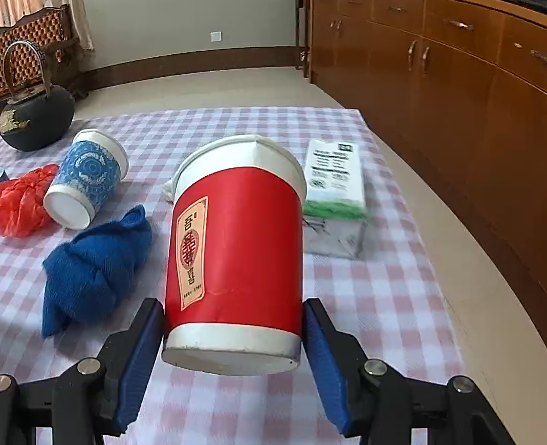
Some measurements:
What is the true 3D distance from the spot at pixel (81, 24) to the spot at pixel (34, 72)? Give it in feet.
1.7 ft
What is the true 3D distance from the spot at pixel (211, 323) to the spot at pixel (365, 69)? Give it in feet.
5.3 ft
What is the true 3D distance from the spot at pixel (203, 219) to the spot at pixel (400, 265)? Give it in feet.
0.6 ft
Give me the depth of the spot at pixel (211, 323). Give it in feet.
0.3 ft
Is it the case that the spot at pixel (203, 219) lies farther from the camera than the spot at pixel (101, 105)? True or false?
false
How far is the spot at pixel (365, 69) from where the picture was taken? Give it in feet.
4.6 ft
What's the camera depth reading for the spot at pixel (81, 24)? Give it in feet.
5.7 ft
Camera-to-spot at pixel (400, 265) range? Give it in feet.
0.8 ft
